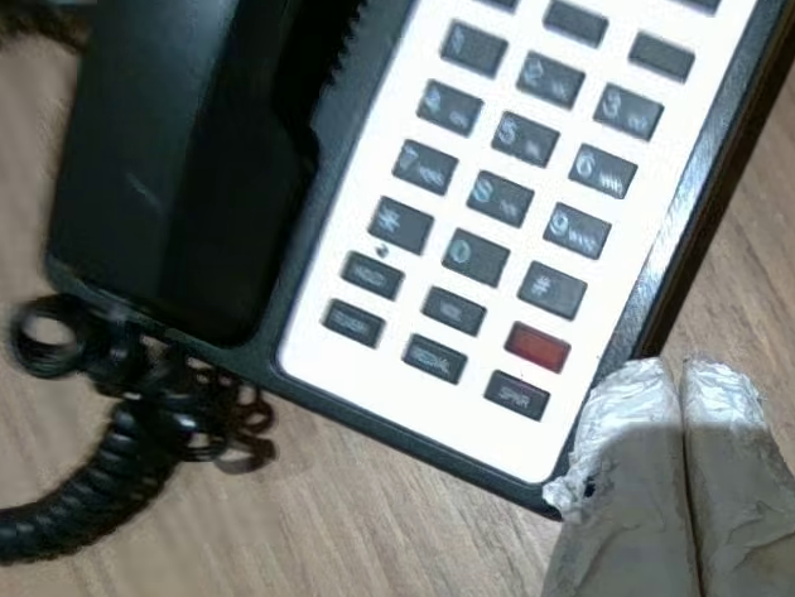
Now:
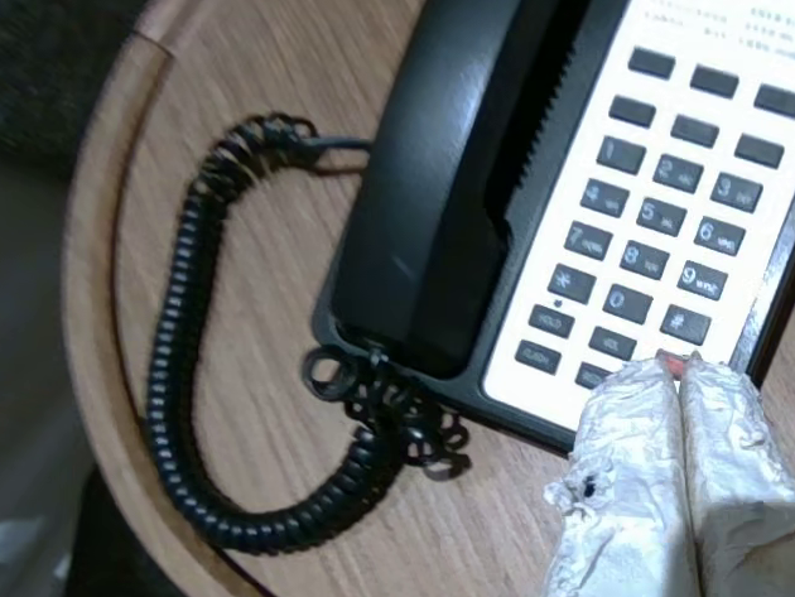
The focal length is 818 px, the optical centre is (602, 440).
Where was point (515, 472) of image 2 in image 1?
[333, 466]
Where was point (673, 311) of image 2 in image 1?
[536, 271]
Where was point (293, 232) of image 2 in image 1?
[38, 126]
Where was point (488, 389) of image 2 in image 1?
[285, 363]
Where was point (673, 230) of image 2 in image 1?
[540, 159]
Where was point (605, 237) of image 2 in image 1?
[447, 164]
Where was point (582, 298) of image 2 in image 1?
[414, 246]
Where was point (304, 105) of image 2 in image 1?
out of view
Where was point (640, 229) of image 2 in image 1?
[496, 154]
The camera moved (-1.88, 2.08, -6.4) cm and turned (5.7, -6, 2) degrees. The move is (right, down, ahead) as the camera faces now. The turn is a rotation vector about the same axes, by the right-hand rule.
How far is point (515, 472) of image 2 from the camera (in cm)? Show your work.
Match in image 1: (333, 466)
Lens distortion: small
Without the rotation = (333, 466) rotated by (-5.7, 6, -2) degrees = (426, 554)
Parallax in x = 426 - 515 = -89 px
Pixels from centre = 426 - 602 = -176 px
Depth = (focal length * move right - pixels from centre * move ahead) / parallax = (818 * (-1.88) - (-176) * (-6.4)) / (-89) = (-1537.84 - 1126.4) / (-89) = -2664.24 / (-89) = 29.9 cm
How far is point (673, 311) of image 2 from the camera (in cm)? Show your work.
Match in image 1: (536, 271)
Lens distortion: small
Without the rotation = (536, 271) rotated by (-5.7, 6, -2) degrees = (618, 356)
Parallax in x = 618 - 673 = -55 px
Pixels from centre = 618 - 602 = 16 px
Depth = (focal length * move right - pixels from centre * move ahead) / parallax = (818 * (-1.88) - 16 * (-6.4)) / (-55) = (-1537.84 - (-102.4)) / (-55) = -1435.44 / (-55) = 26.1 cm
